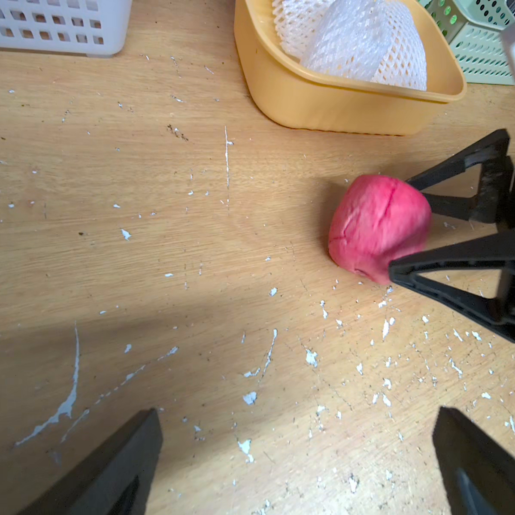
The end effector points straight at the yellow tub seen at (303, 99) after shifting 0.010 m to the right and 0.092 m up.
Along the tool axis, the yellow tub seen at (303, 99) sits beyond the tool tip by 0.216 m.
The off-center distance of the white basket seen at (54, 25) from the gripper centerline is 0.160 m to the left.
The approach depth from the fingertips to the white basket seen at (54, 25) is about 0.179 m.
